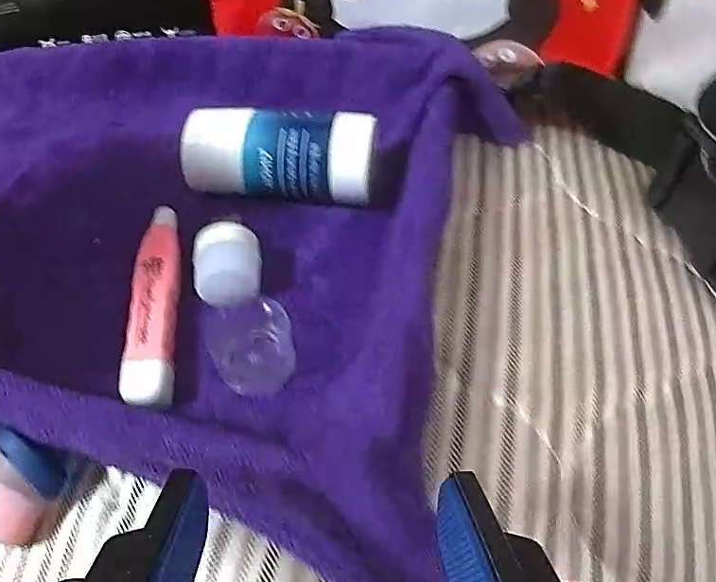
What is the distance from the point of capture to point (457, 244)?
0.228m

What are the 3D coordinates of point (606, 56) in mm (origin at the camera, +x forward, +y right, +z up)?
(270, 132, 125)

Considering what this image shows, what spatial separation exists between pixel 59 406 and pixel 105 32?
0.280m

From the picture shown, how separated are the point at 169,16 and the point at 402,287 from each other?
0.830 ft

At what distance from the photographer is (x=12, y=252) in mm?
228

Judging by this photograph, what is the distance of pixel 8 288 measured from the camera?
0.215 m

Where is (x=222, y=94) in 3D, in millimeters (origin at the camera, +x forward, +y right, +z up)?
(277, -67, 100)

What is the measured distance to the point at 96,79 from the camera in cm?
28.8

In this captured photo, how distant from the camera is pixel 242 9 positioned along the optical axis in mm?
287

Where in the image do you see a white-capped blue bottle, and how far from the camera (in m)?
(279, 158), 0.214 m

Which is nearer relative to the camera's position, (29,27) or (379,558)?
(379,558)

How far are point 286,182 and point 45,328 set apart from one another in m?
0.109

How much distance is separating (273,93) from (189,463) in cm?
19.4

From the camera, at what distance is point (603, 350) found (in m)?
0.195

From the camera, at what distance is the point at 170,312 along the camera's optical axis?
19.1cm

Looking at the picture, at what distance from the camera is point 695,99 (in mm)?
240

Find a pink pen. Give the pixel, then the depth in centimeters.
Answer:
[150,312], 18.9 centimeters

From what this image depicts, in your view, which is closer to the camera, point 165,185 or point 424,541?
point 424,541

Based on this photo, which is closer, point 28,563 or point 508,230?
point 28,563

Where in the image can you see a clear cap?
(253,345)
